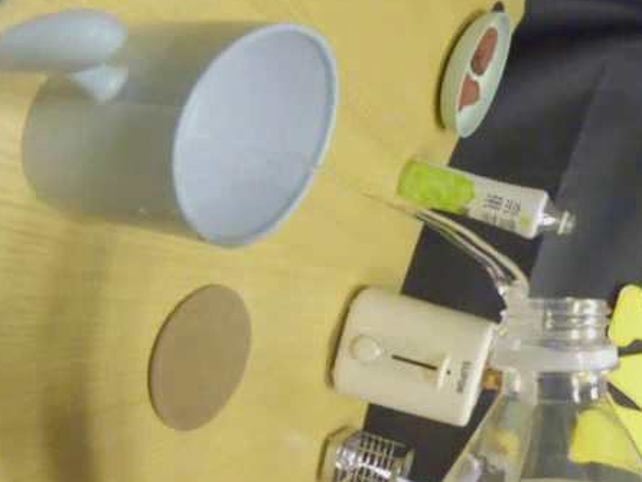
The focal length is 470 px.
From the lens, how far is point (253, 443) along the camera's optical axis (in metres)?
0.439

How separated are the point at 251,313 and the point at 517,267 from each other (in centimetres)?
44.7

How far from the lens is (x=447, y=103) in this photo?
1.831 feet

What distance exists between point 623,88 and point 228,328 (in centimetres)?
74.3

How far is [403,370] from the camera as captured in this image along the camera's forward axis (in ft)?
1.500

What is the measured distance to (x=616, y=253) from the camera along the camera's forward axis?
63.2 cm

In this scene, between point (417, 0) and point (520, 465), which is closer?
point (520, 465)

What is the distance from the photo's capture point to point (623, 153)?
0.642 metres

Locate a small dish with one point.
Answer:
(475, 71)

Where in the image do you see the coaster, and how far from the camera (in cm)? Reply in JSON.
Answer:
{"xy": [199, 357], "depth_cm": 35.4}

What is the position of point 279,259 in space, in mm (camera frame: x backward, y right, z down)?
(-422, -38, 17)

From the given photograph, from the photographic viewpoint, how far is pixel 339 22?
0.364 meters

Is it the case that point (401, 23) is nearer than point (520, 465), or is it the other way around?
point (520, 465)

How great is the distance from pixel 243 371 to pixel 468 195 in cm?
30.7

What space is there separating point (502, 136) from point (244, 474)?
26.11 inches

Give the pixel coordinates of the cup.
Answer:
(198,130)

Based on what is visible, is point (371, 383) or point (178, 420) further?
point (371, 383)

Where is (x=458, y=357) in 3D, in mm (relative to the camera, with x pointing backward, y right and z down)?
(-434, 134, 133)

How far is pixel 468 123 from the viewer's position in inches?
24.22

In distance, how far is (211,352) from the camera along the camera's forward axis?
367mm

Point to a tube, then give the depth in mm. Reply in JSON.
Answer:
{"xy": [479, 196], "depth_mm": 481}
